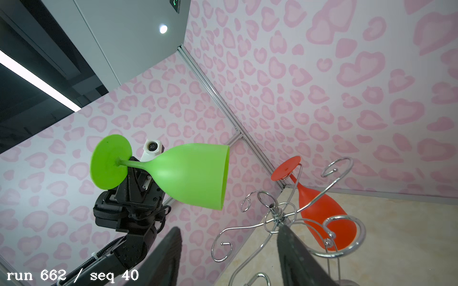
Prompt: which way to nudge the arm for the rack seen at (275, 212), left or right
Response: That's right.

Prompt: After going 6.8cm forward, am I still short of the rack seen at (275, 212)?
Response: yes

